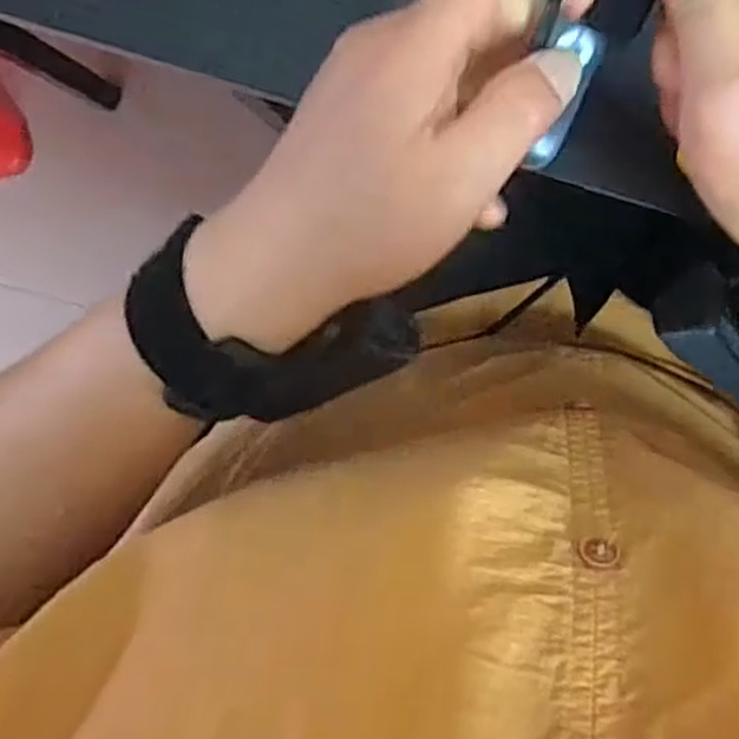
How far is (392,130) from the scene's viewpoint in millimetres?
239

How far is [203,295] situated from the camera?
269 mm

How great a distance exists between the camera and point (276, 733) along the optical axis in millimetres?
208

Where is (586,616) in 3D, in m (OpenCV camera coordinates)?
(0.067, 0.071, 0.251)

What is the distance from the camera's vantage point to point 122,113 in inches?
41.57

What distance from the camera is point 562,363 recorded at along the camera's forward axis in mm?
375

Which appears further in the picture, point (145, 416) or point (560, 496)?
point (145, 416)

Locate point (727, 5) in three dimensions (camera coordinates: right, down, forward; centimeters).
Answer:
(9.9, -10.1, 19.7)

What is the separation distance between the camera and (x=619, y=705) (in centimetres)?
23.5

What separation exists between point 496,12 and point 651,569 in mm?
186

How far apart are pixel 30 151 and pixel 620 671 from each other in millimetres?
998

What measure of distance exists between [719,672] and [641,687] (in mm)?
22

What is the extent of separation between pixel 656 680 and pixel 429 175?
0.515ft

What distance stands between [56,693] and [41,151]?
3.031 ft

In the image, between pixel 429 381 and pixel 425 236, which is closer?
pixel 425 236

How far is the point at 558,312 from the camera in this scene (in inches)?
16.53

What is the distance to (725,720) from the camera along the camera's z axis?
216 millimetres

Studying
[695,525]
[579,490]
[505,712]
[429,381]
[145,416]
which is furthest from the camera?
[429,381]

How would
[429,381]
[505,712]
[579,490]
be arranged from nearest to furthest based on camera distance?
[505,712]
[579,490]
[429,381]

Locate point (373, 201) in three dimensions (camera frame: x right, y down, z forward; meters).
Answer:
(0.002, -0.053, 0.247)

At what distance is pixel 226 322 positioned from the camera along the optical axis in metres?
0.268

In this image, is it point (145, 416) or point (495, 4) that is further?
point (145, 416)

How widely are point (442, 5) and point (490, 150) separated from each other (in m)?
0.050
